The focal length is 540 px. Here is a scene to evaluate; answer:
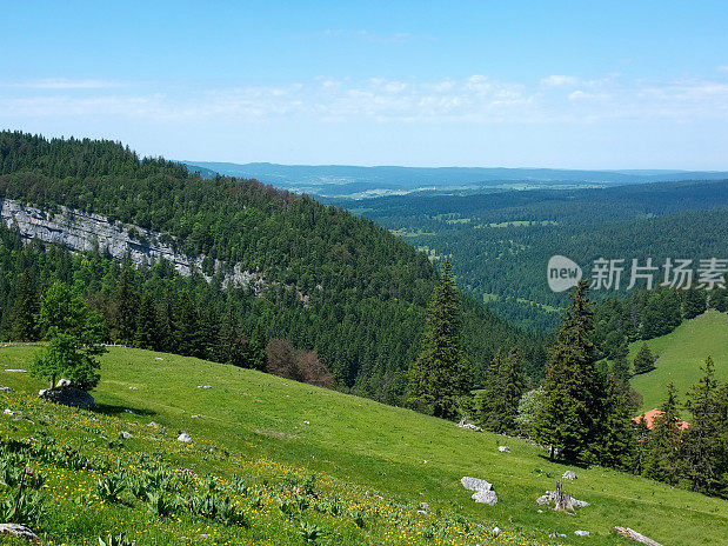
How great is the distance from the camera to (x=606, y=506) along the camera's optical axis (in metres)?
34.8

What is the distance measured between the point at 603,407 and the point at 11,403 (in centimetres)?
5229

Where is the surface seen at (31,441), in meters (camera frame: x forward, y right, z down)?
(17.39, -10.98, 5.58)

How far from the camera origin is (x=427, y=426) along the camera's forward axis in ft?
188

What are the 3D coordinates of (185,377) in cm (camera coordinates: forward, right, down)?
(5838, -1954, 1139)

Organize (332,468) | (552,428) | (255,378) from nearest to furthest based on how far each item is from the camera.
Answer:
(332,468) → (552,428) → (255,378)

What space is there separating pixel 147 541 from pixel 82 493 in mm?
2924

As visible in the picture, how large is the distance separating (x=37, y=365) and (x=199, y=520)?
28.9 meters

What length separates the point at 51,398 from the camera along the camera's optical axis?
35039 millimetres

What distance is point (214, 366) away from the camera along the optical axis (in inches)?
2787

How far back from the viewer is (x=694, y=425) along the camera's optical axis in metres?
65.8

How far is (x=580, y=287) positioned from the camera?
186 feet

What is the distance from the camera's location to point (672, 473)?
219ft

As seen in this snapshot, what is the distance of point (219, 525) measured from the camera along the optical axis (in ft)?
42.4

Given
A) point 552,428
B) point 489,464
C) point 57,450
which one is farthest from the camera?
point 552,428

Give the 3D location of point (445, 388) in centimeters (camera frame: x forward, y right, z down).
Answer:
(7374, 1084, 1564)

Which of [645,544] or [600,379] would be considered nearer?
[645,544]

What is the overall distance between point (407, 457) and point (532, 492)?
10.4 metres

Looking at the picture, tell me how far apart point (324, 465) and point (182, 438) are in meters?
9.82

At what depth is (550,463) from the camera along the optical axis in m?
50.9

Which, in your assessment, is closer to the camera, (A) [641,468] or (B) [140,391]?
(B) [140,391]

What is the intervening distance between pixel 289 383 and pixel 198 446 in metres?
41.4
